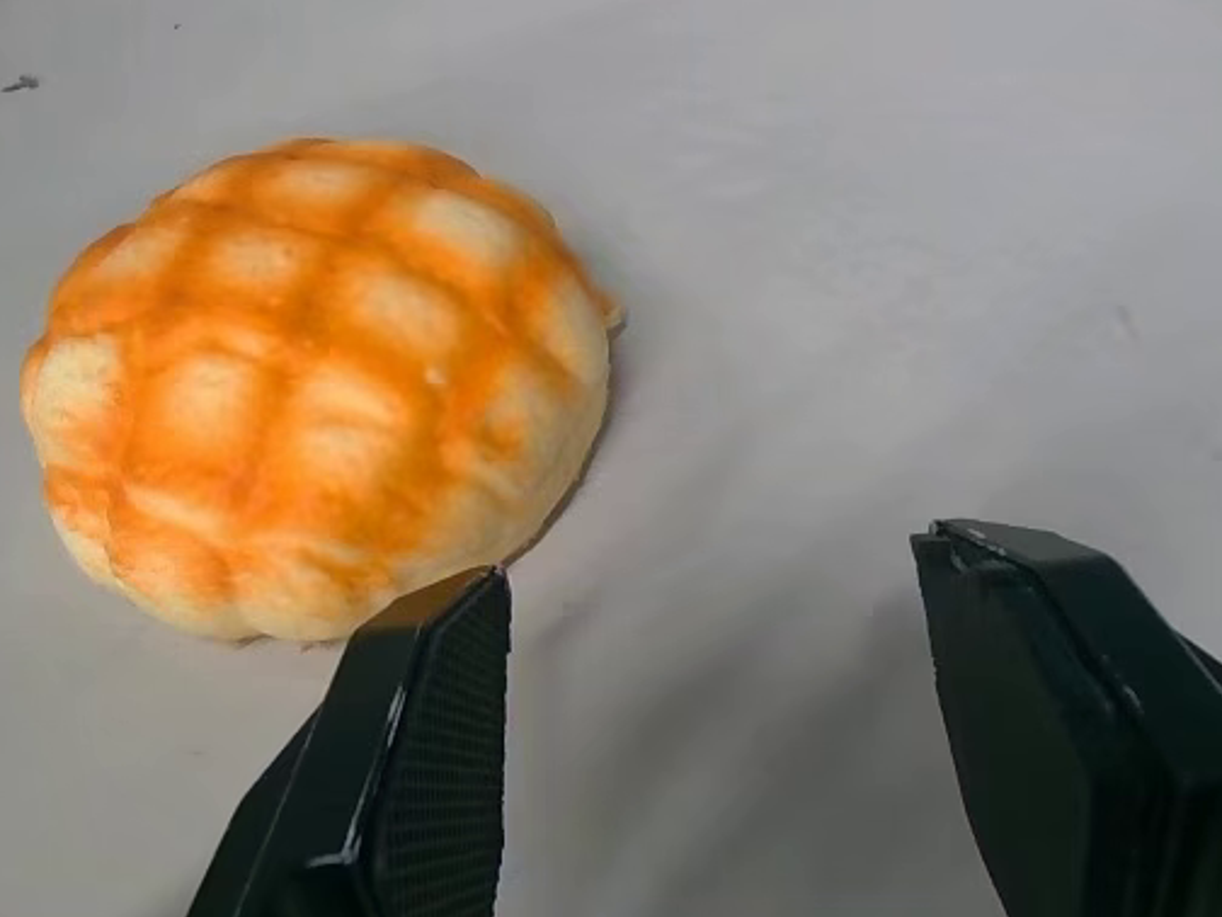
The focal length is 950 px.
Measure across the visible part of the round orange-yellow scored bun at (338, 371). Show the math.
Physical size ≈ 8.6 cm
Edge pixels: (52, 508), (573, 260)
Apparent size = √((573 - 52)² + (508 - 260)²) = 577 px
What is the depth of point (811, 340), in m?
0.166
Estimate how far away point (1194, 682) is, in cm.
6.4
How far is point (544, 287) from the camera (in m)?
0.144
